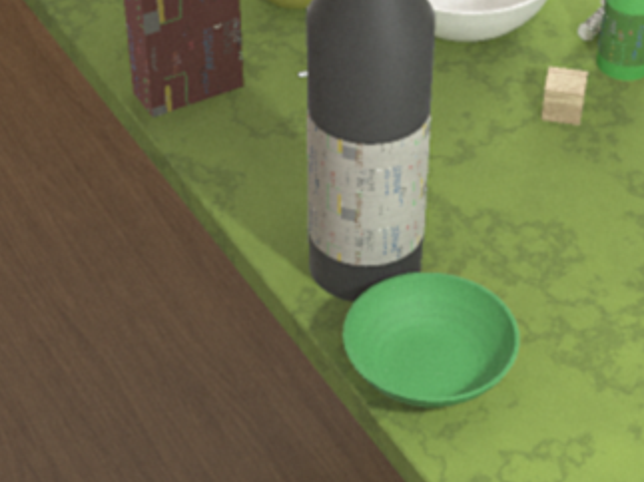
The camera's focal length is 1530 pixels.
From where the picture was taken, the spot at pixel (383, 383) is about 108.6 centimeters away.
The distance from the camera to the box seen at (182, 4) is 126.3 centimeters.
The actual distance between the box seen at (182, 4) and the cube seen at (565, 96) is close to 33.3 centimeters.
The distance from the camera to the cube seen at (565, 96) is 129.8 centimeters.
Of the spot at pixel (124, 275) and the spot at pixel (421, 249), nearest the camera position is the spot at pixel (421, 249).
